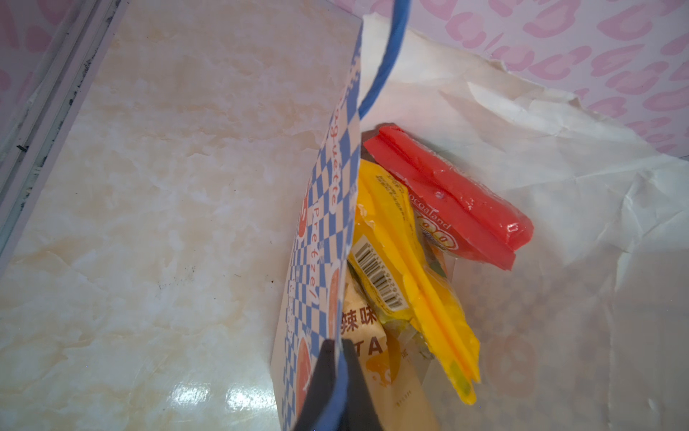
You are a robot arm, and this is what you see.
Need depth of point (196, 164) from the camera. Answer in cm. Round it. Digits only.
31
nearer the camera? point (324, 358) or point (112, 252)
point (324, 358)
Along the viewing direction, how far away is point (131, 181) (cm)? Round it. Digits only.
29
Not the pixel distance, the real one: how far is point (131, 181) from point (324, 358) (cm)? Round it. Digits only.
33
